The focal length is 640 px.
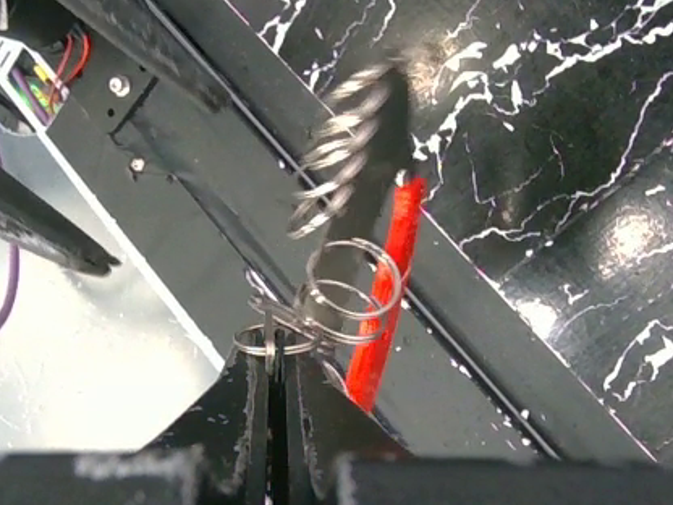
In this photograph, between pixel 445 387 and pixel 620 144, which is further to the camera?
pixel 445 387

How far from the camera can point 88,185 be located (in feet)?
1.45

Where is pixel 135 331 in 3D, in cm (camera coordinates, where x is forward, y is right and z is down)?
(44.3, -14.5, 5.6)

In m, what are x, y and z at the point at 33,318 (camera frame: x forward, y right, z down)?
(0.479, -0.239, 0.052)

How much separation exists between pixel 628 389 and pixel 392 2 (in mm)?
243

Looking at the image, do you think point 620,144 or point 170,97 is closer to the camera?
point 620,144

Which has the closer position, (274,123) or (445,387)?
(445,387)

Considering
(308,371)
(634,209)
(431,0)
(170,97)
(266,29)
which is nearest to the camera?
(308,371)

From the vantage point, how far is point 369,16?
366 mm

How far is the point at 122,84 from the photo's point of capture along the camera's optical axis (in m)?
0.42

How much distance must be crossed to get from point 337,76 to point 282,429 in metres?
0.31

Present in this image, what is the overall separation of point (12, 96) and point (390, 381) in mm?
354

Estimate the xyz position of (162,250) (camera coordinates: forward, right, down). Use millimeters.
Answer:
(424, -119, -2)

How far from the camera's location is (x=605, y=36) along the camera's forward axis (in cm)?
32.5

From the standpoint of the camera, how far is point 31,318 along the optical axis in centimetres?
47.9

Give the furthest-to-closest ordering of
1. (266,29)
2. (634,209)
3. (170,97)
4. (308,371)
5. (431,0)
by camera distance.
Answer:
(170,97) → (266,29) → (431,0) → (634,209) → (308,371)

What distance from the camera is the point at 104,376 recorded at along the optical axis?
1.499ft

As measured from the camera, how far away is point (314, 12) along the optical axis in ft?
1.24

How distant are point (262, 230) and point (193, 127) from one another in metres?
0.08

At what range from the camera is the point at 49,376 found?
0.48 metres

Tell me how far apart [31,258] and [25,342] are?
6.9 centimetres

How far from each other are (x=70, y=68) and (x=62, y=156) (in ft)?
0.20

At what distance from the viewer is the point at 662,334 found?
0.33 metres
